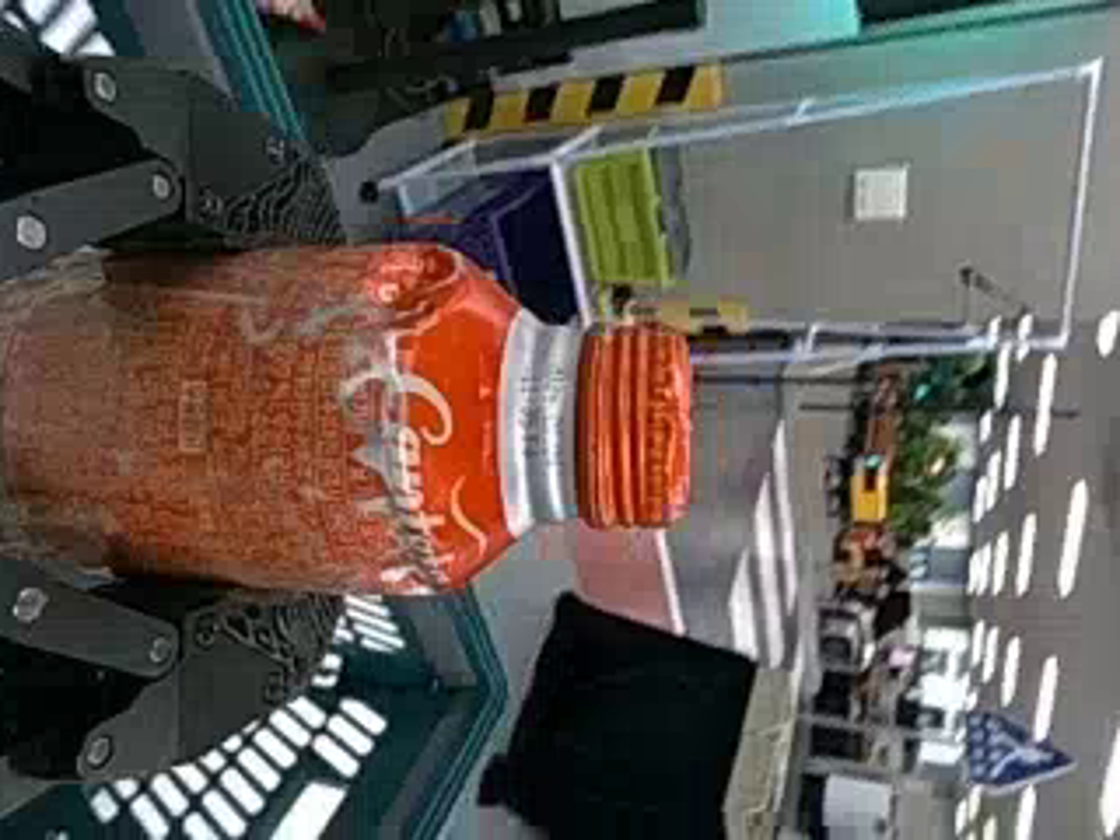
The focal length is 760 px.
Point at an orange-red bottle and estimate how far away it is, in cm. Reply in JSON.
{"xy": [295, 418], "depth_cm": 12.5}
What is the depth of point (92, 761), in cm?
11.4
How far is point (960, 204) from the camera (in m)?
1.830
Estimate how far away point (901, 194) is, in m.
1.869
